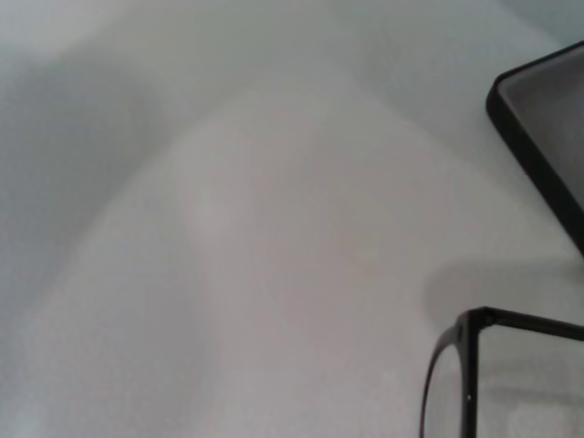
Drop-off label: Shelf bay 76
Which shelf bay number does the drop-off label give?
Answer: The label gives shelf bay 76.
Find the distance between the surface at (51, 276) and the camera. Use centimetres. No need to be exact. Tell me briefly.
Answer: Depth: 20 cm.
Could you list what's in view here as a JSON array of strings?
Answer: ["pale surface", "black frame resembling eyeglasses", "grey object with a black rim", "soft shadows"]
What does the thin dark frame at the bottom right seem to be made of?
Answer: Plastic or metal, it seems
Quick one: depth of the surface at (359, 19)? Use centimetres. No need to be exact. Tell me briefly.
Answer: 24 cm or so.
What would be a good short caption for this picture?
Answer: Dark-framed objects on a pale surface
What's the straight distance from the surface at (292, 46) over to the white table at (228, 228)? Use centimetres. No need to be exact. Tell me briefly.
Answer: Roughly 8 cm in a straight line.
